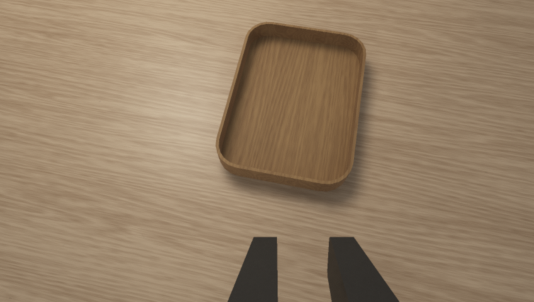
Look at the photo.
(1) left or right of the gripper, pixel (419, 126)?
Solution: right
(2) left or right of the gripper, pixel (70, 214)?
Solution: left
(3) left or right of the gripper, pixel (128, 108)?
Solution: left
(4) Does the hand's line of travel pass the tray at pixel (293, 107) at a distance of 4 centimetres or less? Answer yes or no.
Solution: yes
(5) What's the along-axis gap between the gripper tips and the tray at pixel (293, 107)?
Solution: about 24.1 centimetres
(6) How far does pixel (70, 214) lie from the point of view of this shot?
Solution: about 30.6 centimetres
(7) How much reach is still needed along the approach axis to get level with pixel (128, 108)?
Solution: about 24.2 centimetres
